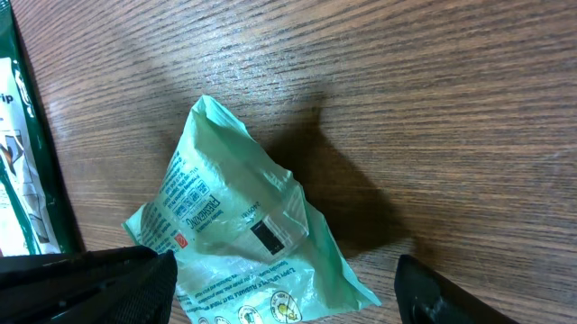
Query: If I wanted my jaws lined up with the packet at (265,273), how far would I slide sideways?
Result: left 6 mm
